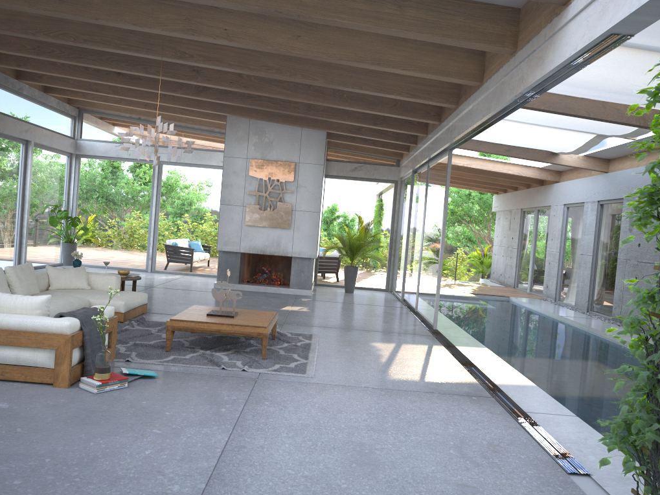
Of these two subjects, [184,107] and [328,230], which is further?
[328,230]

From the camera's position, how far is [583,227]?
13261 millimetres

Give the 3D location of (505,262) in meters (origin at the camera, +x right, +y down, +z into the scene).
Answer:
(5.75, 0.50, 18.81)

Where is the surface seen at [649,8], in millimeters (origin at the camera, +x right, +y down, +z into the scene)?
(1733, -1293, 3111)

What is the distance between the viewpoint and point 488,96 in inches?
241

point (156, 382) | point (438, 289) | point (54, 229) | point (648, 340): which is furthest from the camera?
point (54, 229)

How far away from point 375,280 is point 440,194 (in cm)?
507

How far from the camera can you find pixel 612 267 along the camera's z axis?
39.1ft

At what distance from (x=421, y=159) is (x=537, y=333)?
362cm

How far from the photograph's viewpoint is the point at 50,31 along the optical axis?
7.47 m

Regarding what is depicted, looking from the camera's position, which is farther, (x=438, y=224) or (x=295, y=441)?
(x=438, y=224)

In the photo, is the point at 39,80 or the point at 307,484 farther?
the point at 39,80

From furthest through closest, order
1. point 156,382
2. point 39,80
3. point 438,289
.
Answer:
1. point 39,80
2. point 438,289
3. point 156,382

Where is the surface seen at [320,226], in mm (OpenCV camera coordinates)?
(-219, -474, 12934)

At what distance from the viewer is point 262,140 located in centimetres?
1163

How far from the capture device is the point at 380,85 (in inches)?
295

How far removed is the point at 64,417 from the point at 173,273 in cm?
1020

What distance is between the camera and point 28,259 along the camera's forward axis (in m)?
12.2

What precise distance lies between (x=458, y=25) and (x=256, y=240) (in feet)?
24.0

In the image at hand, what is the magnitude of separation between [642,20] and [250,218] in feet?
29.7

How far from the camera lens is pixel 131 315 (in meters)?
7.50

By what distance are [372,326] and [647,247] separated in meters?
5.69

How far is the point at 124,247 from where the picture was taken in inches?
546
